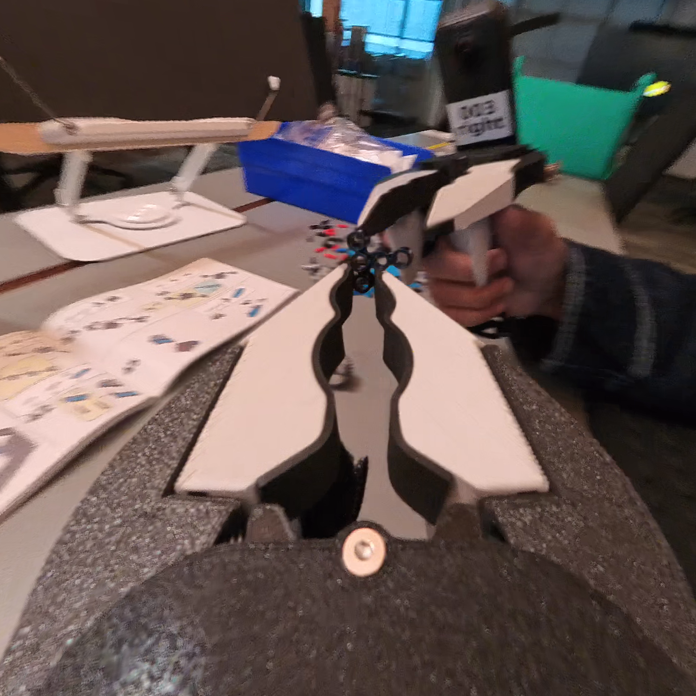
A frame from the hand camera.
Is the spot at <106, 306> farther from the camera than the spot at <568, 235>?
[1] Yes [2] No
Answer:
[2]
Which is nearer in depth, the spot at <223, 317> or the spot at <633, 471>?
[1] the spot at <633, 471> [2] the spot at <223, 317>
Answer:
[1]
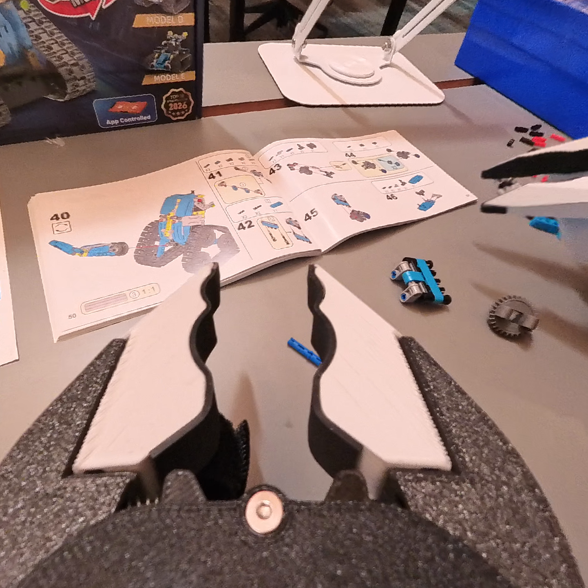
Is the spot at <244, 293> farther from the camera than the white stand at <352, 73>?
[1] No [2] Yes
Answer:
[1]
